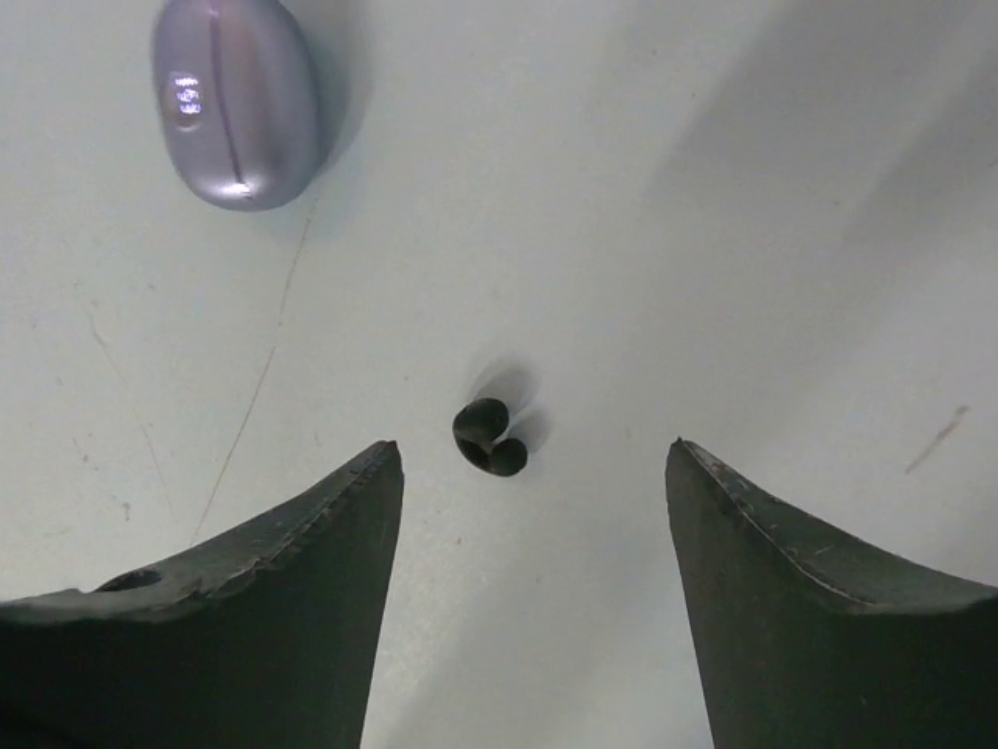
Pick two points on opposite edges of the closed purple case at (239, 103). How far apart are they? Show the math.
Physical span: about 4.7 cm
Opposite edges: (159, 109), (318, 99)
Apparent span = sqrt((318 - 159)^2 + (109 - 99)^2) = 159 px
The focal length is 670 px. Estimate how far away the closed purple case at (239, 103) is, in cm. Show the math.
Depth = focal length * physical span / apparent span = 670 * 4.7 / 159 = 19.8 cm
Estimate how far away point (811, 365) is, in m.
0.20
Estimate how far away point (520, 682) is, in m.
0.25
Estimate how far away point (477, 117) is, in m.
0.20
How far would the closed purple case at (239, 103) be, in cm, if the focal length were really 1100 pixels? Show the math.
Depth = focal length * physical span / apparent span = 1100 * 4.7 / 159 = 32.5 cm
